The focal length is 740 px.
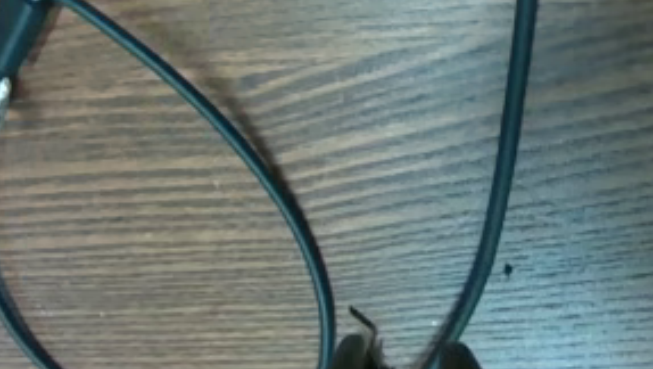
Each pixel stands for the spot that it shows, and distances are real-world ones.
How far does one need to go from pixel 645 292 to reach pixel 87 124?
0.462 feet

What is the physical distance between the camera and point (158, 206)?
0.198m

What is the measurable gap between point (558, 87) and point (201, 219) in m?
0.096

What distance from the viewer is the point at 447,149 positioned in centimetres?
16.4

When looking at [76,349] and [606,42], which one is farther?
[76,349]

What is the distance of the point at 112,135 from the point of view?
193 millimetres

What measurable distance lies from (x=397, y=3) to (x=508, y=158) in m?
0.041

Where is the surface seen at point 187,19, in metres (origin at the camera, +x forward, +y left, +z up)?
(0.171, 0.031, 0.038)

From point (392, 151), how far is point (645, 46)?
0.060 m

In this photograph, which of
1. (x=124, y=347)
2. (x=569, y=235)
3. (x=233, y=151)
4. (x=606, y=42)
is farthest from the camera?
(x=124, y=347)

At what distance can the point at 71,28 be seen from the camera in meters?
0.183

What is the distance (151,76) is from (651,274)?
125mm

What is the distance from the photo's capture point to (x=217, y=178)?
188 millimetres

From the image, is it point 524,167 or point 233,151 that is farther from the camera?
point 233,151

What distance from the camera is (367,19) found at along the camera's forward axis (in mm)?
157

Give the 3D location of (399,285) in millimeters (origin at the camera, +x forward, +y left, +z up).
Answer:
(184, -18, -25)

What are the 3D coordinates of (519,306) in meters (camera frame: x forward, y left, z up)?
(0.175, -0.046, -0.029)

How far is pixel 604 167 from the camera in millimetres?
153

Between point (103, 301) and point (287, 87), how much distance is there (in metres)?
0.089

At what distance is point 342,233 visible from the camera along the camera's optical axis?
0.182m

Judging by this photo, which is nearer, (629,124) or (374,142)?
(629,124)

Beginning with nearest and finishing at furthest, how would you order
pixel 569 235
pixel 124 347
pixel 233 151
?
pixel 569 235 → pixel 233 151 → pixel 124 347

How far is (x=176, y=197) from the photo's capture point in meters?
0.194
